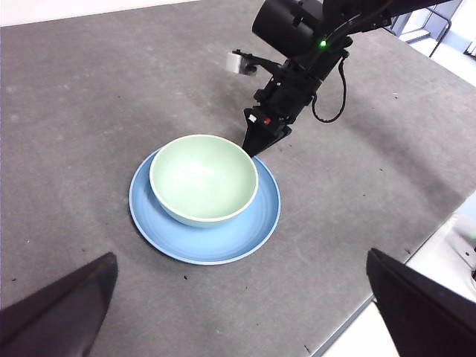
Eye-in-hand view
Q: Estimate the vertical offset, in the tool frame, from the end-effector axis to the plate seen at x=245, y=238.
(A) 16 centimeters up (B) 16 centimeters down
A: B
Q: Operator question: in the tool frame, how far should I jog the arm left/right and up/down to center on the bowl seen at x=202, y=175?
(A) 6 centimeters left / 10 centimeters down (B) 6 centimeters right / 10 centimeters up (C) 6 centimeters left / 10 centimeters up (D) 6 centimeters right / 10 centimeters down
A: A
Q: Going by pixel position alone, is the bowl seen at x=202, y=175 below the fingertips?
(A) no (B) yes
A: A
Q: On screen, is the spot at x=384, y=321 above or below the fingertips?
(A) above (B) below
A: B
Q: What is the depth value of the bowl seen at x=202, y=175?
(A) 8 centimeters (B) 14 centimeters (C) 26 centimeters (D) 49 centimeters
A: D
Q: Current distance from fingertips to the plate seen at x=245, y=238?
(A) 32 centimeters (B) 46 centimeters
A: A
